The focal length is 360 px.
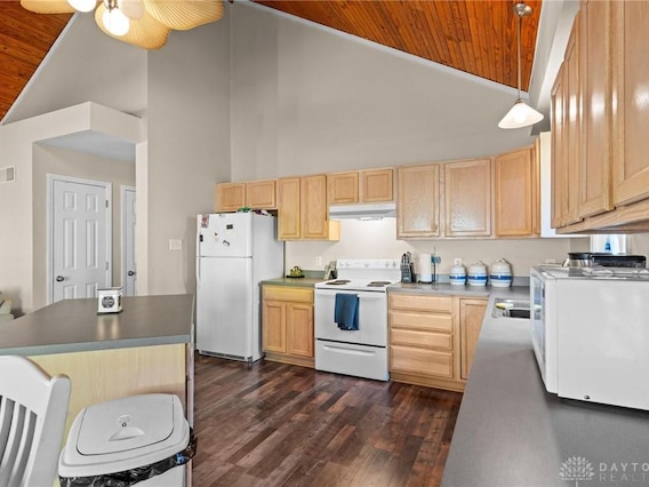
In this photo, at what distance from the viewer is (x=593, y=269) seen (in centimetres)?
127

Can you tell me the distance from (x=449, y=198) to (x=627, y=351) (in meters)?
2.80

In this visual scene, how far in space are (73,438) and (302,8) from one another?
15.3 ft

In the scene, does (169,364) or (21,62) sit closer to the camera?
(169,364)

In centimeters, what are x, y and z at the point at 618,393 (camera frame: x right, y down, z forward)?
(76, 39, 95)

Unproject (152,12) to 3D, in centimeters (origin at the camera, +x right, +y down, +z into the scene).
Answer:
(-113, -152, 239)

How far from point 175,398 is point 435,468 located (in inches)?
64.4

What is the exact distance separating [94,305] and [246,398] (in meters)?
1.53

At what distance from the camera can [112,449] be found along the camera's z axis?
1.11m

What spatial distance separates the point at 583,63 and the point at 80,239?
497 cm

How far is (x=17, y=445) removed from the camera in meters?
0.95

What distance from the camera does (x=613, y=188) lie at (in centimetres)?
93

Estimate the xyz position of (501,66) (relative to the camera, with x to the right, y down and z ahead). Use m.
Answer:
(1.58, -1.59, 3.29)

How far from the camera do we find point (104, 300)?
2019 millimetres

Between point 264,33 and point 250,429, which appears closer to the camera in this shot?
point 250,429

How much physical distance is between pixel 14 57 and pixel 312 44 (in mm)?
3545

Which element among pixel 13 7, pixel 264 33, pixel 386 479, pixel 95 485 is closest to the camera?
pixel 95 485

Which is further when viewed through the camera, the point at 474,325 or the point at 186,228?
the point at 186,228

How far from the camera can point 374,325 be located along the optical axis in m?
3.53

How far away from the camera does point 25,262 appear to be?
3.92 m

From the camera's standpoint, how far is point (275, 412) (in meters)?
2.89

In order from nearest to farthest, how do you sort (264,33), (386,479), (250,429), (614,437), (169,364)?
1. (614,437)
2. (169,364)
3. (386,479)
4. (250,429)
5. (264,33)

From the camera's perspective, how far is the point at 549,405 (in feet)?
3.32
